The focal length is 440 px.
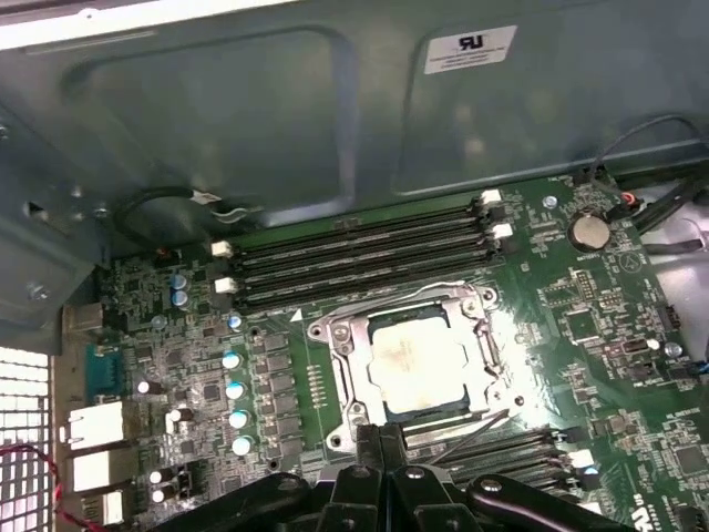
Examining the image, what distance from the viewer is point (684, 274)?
261 millimetres

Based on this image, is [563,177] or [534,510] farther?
[563,177]

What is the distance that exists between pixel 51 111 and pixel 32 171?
3.0 centimetres

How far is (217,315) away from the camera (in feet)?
0.783

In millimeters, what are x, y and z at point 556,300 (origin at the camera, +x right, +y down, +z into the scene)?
(112, 16, 241)

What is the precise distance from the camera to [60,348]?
20.2cm

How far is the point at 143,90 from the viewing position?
0.145 m

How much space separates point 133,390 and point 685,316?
0.311 m

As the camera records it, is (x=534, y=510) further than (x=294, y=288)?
No

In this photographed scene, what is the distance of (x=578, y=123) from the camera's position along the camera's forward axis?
0.715ft

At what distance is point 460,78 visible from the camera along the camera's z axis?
169mm

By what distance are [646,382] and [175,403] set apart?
24.5 centimetres

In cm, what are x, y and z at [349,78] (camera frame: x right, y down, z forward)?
(-0.1, -7.0, 15.8)

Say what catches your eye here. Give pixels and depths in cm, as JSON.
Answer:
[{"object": "green motherboard", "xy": [598, 321], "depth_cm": 23.7}, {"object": "cpu", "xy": [425, 360], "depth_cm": 22.4}]

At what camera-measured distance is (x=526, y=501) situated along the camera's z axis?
0.100 metres

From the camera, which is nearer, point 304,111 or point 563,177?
point 304,111

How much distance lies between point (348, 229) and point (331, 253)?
1.7 cm

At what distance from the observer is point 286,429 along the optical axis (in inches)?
8.57
